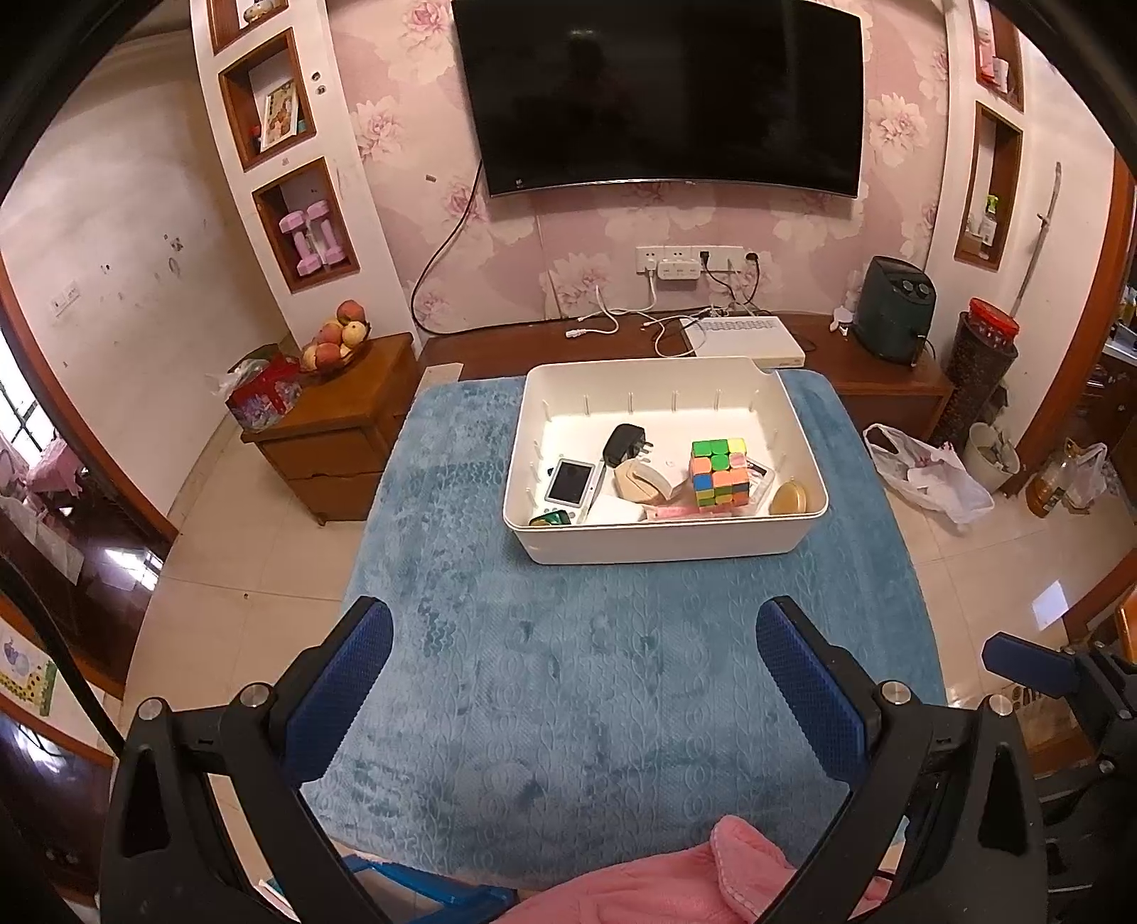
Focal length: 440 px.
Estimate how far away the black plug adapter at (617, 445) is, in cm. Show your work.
Physical size: about 5.9 cm
Endpoints: (603, 454), (645, 430)
Size in the image = sqrt((645 - 603)^2 + (454 - 430)^2) = 48 px
Distance from the camera = focal length * physical size / size in the image = 440 * 5.9 / 48 = 54.1 cm
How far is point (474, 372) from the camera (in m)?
1.211
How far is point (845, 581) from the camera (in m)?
0.386
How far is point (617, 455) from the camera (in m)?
0.507
